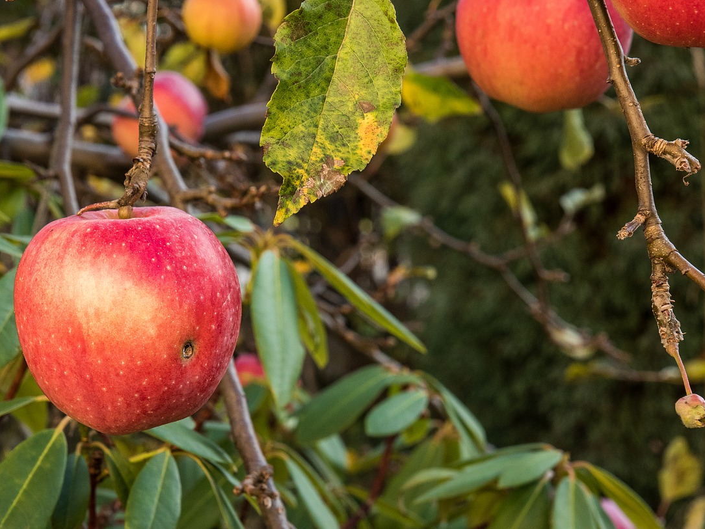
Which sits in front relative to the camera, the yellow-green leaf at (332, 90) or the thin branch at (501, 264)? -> Of the two, the yellow-green leaf at (332, 90) and the thin branch at (501, 264), the one nearest the camera is the yellow-green leaf.
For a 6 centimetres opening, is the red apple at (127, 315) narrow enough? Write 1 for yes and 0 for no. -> 0
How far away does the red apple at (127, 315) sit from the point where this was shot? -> In this image, the depth of the red apple at (127, 315) is roughly 0.362 metres.
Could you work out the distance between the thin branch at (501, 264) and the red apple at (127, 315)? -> The thin branch at (501, 264) and the red apple at (127, 315) sit about 0.481 metres from each other.
